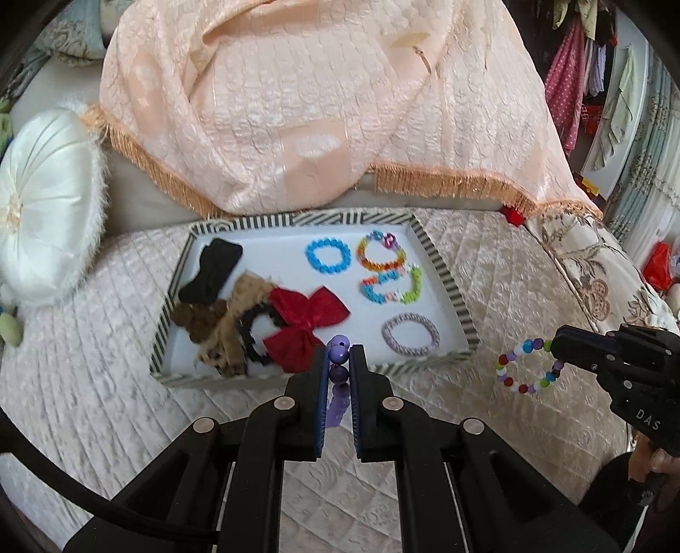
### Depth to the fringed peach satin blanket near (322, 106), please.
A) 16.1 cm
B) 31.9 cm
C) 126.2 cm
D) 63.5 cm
B

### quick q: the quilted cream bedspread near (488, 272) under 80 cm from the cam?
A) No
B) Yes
B

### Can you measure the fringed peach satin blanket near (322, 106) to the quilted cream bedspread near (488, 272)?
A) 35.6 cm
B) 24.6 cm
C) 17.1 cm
A

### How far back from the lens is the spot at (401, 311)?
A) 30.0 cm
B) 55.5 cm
A

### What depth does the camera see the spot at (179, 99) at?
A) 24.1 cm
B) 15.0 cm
A

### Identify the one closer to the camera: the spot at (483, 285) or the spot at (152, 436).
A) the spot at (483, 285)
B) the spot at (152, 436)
B

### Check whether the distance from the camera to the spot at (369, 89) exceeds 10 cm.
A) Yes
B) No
A

